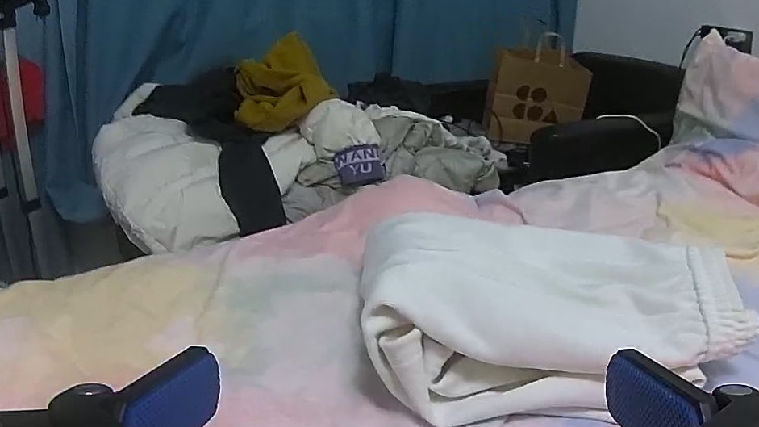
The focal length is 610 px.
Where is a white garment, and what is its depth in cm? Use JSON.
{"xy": [481, 319], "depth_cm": 50.4}
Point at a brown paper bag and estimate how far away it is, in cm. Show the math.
Pixel: (535, 85)
Opposite edges: (486, 104), (588, 70)
Span in pixels = √((588 − 486)² + (104 − 70)²) = 108 px
Actual span ≈ 36.3 cm
Distance from the camera = focal length × actual span ÷ span in pixels = 610 × 36.3 ÷ 108 = 205.0 cm
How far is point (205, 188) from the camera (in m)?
1.230
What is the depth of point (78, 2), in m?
1.437
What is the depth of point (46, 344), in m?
0.538
